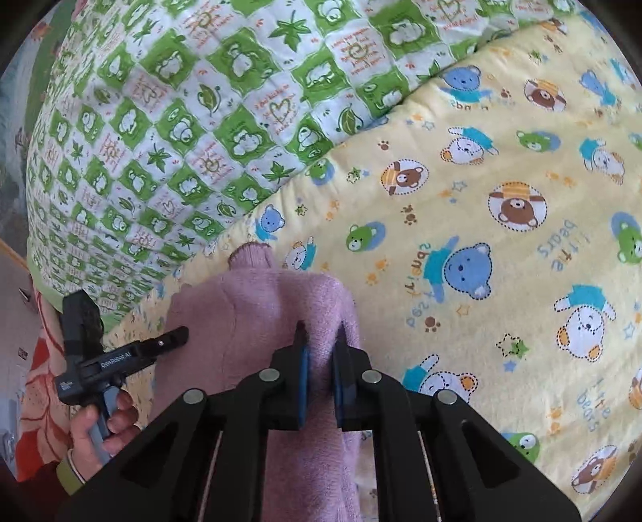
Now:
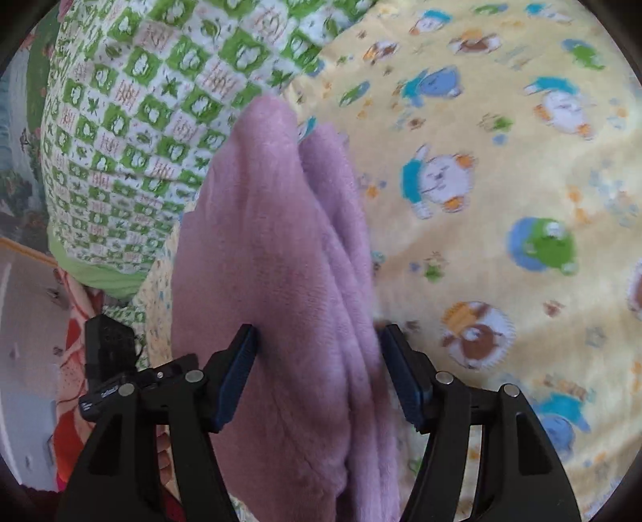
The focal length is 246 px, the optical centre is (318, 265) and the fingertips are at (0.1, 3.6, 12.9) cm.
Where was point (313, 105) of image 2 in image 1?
[315, 225]
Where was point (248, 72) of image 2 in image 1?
[245, 161]
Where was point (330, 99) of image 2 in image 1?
[335, 225]
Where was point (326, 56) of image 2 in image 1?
[336, 162]
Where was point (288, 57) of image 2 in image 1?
[293, 151]
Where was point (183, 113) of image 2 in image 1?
[170, 189]
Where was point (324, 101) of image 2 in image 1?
[328, 225]
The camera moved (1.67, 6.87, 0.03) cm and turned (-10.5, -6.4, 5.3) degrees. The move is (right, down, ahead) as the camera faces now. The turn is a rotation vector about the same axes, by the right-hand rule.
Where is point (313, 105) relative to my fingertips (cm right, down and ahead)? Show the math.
Match in image 1: (315, 225)
Lens distortion: too large to triangulate
Depth ≈ 17.1 cm
Right of the camera ≈ -0.3 cm
Down from the camera ≈ -13.1 cm
From the fingertips = (right, down, depth) - fingertips = (-0.3, -13.1, 17.1) - (0.1, 3.6, 12.9) = (-0.4, -16.7, 4.2) cm
Would closing now pinch that exact spot? no
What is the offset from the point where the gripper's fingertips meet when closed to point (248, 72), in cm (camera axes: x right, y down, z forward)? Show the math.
Match in image 1: (245, 161)
Lens distortion: too large to triangulate
Depth ≈ 17.4 cm
Right of the camera ≈ -6.6 cm
Down from the camera ≈ -18.5 cm
From the fingertips = (right, down, depth) - fingertips = (-6.6, -18.5, 17.4) - (0.1, 3.6, 12.9) = (-6.7, -22.1, 4.5) cm
Would closing now pinch that exact spot? no
